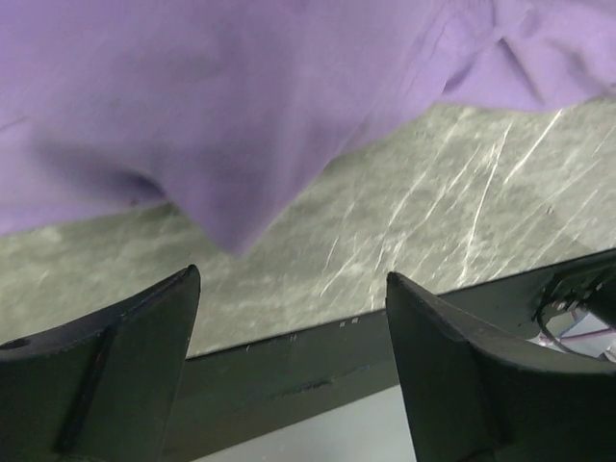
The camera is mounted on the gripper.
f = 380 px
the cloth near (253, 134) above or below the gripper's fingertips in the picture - Above.
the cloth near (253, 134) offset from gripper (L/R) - Left: 0.013 metres.
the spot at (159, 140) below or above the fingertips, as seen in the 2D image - Above.
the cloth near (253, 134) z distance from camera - 0.131 metres.
